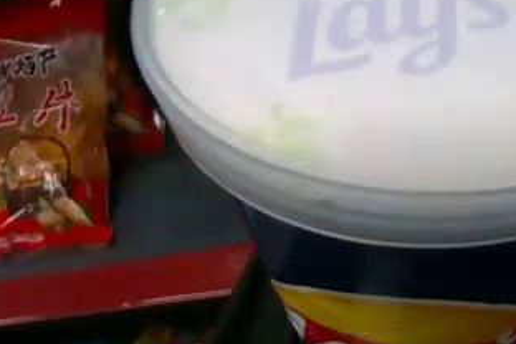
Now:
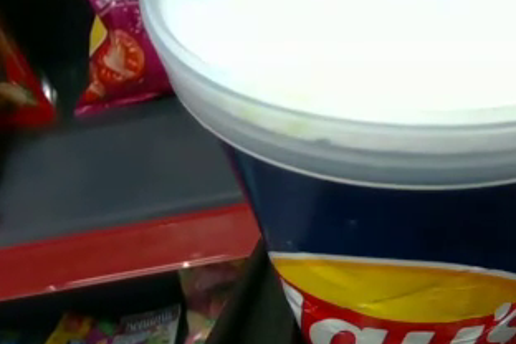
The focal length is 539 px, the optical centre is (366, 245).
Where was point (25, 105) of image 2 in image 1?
[138, 133]
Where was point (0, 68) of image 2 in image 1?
[119, 101]
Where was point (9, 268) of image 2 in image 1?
[126, 281]
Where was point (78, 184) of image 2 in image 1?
[186, 207]
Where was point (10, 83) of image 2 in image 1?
[127, 113]
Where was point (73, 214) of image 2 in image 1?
[183, 234]
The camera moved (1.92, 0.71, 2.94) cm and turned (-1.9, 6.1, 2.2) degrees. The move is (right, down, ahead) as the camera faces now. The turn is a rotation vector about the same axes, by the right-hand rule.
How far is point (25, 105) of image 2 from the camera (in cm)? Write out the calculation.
Match in image 1: (138, 133)
Lens distortion: too large to triangulate
Depth ≈ 51.5 cm
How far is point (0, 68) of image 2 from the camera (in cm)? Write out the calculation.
Match in image 1: (119, 101)
Lens distortion: too large to triangulate
Depth ≈ 50.2 cm
